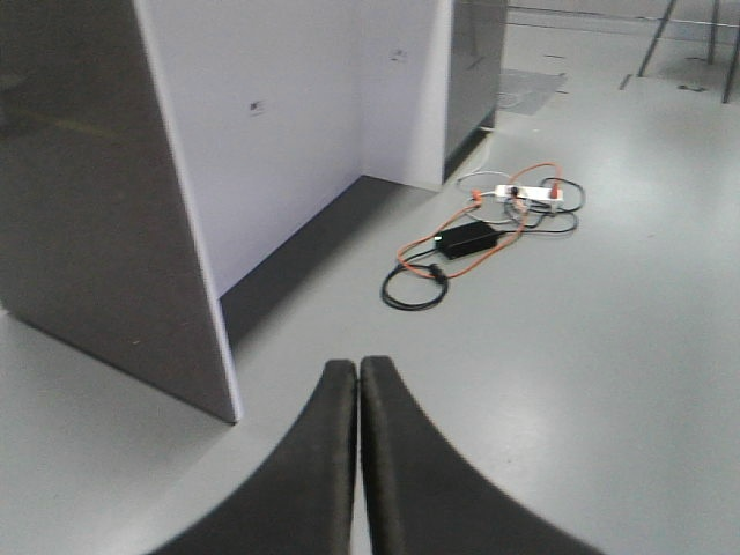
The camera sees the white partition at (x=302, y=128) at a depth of 1.71 m.
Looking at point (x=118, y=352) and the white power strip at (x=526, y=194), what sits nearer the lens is point (x=118, y=352).
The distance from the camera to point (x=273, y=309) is 1.52 m.
